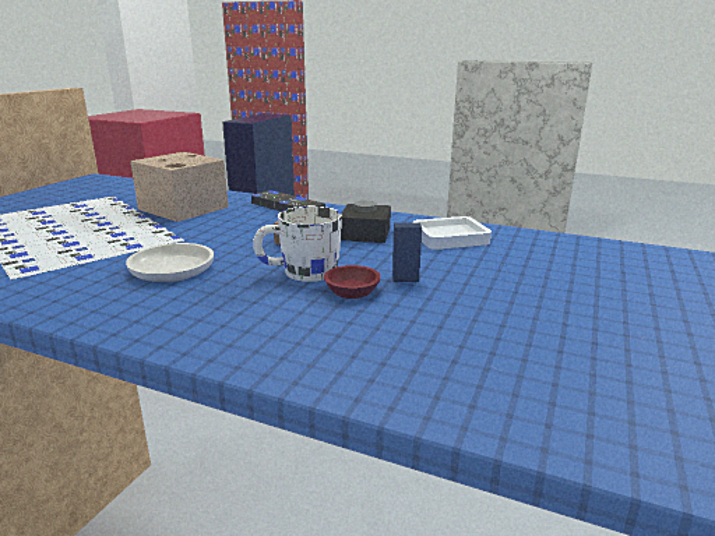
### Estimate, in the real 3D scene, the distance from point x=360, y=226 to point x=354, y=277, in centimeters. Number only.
13.9

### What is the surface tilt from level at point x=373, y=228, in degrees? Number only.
90

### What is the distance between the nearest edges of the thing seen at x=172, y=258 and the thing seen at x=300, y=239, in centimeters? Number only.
6.1

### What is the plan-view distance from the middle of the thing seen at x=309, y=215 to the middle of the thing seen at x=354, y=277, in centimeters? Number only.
7.5

